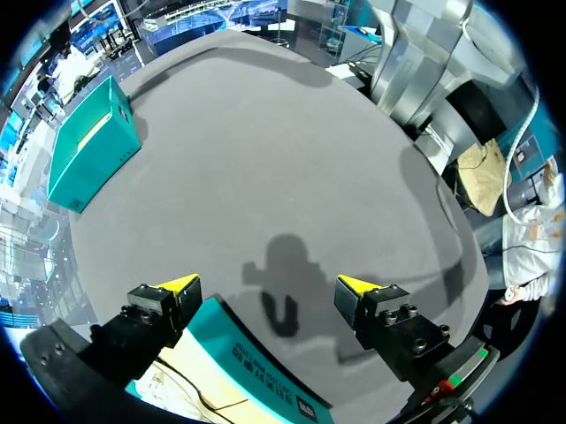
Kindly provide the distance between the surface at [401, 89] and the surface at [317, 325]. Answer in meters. 0.844 meters
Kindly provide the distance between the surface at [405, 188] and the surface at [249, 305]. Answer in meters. 0.411 meters
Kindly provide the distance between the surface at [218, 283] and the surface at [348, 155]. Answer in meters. 0.363 meters
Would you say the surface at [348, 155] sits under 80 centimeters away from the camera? yes
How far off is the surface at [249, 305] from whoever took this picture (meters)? 0.290 meters
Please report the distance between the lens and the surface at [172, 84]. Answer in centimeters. 44.9 centimeters
